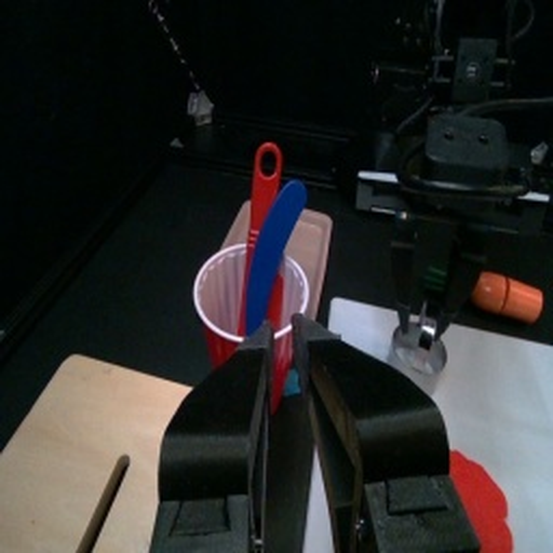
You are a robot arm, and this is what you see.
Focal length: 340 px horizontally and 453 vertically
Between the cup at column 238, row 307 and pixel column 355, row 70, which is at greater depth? pixel column 355, row 70
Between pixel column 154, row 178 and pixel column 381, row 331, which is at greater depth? pixel column 154, row 178
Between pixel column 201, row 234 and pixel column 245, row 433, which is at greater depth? pixel column 201, row 234
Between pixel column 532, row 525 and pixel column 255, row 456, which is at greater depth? pixel column 532, row 525
